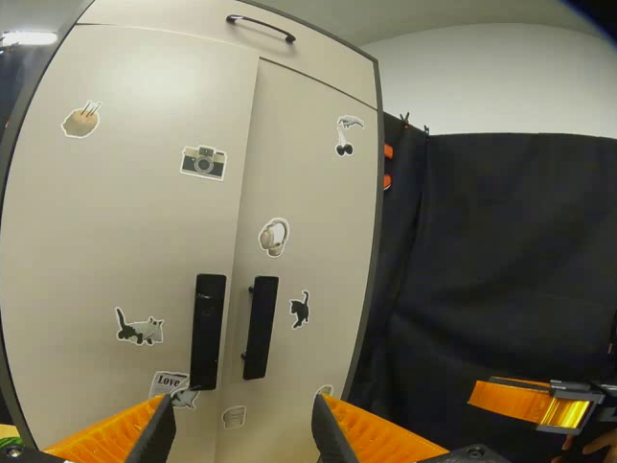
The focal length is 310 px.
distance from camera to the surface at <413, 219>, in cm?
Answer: 112 centimeters
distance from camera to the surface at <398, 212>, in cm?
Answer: 104 centimeters
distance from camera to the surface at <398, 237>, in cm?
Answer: 106 centimeters
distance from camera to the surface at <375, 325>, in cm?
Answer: 98 centimeters
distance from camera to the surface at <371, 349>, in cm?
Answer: 98 centimeters
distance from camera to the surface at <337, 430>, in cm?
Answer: 10 centimeters
